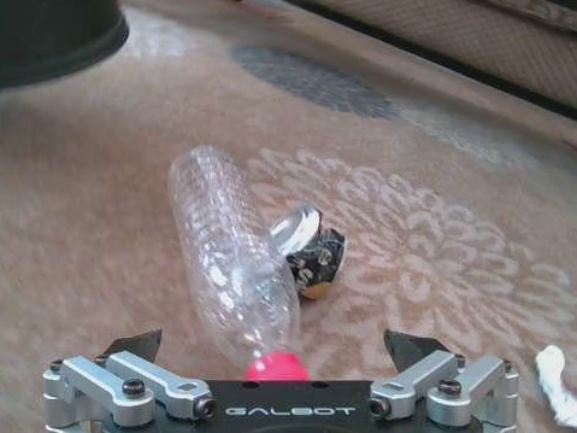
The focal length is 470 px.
estimated depth of the surface at (392, 16):
189.9cm.
straight-line distance the surface at (541, 212) to the surface at (43, 118):
69.2cm.
sensor-to-surface at (541, 212) distance:
74.1cm.
the surface at (533, 112) depth value:
165.0cm.
the surface at (43, 118) rearward offset from the surface at (330, 340):
11.9cm.
the surface at (101, 135) camera depth:
46.0cm.
depth to the surface at (425, 154):
79.0cm.
line length the surface at (533, 112) to the surface at (330, 340):
159.8cm.
